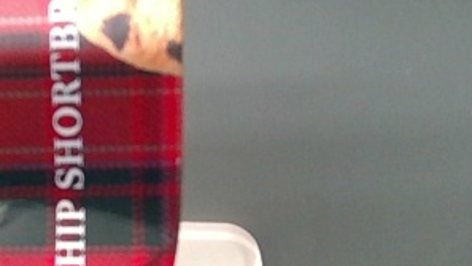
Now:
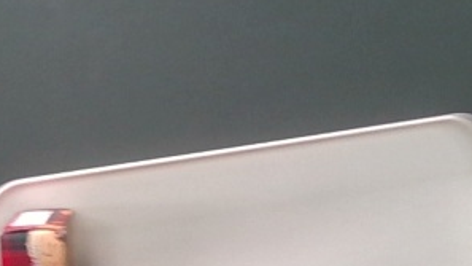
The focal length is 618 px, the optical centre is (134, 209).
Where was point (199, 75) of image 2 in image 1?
hidden
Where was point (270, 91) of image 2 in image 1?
hidden
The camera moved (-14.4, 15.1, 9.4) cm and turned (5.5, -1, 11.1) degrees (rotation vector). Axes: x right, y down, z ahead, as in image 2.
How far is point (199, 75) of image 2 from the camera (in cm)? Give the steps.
Same point in image 1: hidden, so can't triangulate
Estimated depth: about 42.7 cm
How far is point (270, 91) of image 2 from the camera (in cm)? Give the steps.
Same point in image 1: hidden, so can't triangulate
Estimated depth: about 43.0 cm
